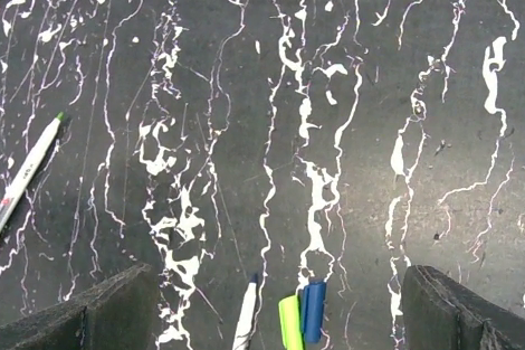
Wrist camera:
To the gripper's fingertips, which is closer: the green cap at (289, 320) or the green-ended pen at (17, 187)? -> the green cap
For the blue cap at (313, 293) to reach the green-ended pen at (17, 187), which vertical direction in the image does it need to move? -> up
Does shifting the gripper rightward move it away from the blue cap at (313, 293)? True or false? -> false
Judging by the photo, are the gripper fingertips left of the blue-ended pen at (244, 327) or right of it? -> right
